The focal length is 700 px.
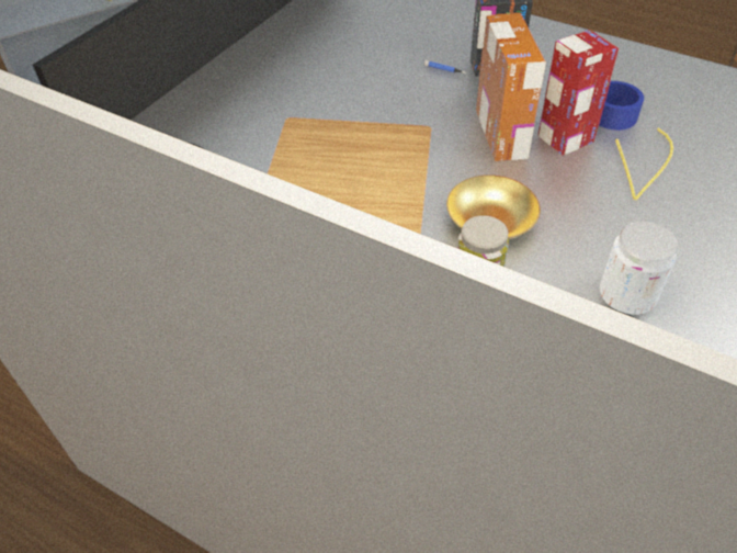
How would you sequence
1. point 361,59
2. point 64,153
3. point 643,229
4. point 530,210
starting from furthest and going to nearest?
point 361,59 > point 530,210 > point 643,229 > point 64,153

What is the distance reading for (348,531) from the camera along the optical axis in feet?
3.212

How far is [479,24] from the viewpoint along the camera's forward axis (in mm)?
1379

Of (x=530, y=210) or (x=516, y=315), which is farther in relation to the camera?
(x=530, y=210)

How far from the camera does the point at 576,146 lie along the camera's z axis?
1.289m

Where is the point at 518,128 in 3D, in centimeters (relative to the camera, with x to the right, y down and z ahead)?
(26.3, -25.9, 122.8)

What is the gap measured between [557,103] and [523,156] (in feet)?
0.355

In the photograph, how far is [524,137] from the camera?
124.4 centimetres

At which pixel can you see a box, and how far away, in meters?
(576, 90), 1.184 meters

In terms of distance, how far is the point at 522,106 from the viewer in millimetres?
1195

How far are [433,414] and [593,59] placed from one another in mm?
770

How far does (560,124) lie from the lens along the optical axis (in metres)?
1.254

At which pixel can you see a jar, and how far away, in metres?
(638,267), 0.963 metres

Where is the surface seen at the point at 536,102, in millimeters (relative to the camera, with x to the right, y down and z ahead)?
(287, -296, 1191)

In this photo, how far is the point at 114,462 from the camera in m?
1.441

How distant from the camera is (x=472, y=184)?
3.930ft

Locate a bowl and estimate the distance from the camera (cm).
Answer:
(495,203), 119.7 cm

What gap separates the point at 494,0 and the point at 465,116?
0.228 metres

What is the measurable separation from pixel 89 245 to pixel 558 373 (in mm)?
535
